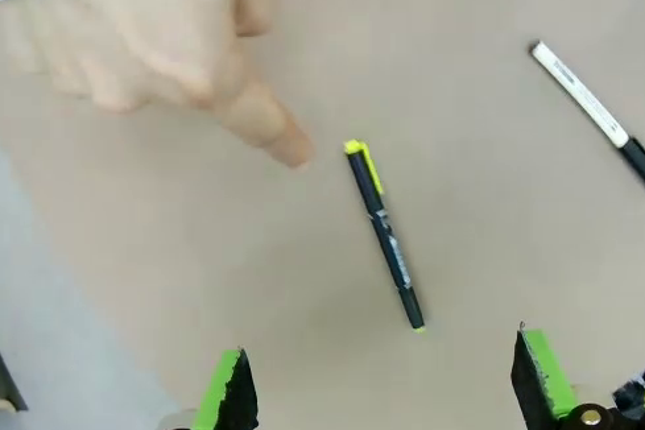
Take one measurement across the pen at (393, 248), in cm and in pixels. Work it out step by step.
Physical size: about 13.4 cm
Edges: (353, 140), (423, 328)
Size in pixels = sqrt((423 - 353)^2 + (328 - 140)^2) = 201 px
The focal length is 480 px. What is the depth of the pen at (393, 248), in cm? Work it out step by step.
Depth = focal length * physical size / size in pixels = 480 * 13.4 / 201 = 32.0 cm
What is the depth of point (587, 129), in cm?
28.7
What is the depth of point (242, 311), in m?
0.329
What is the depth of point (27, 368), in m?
1.429
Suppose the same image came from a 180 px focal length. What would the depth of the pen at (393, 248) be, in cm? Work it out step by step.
Depth = focal length * physical size / size in pixels = 180 * 13.4 / 201 = 12.0 cm
